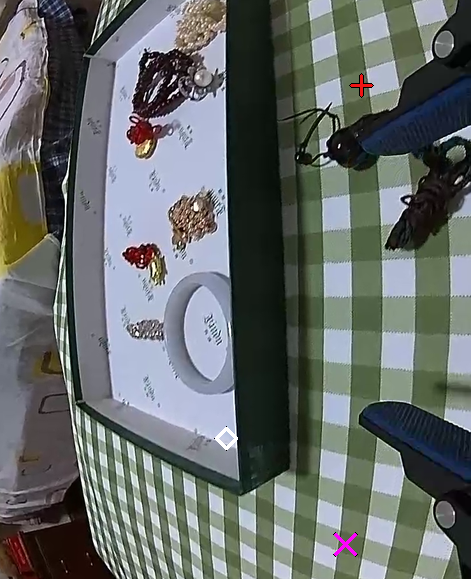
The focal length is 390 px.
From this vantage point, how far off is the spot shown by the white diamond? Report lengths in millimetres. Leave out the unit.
219

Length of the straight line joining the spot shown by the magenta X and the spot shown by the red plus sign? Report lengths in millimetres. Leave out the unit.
218

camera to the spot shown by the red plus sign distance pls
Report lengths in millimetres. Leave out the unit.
151

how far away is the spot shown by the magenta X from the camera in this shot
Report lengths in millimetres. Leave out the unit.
159

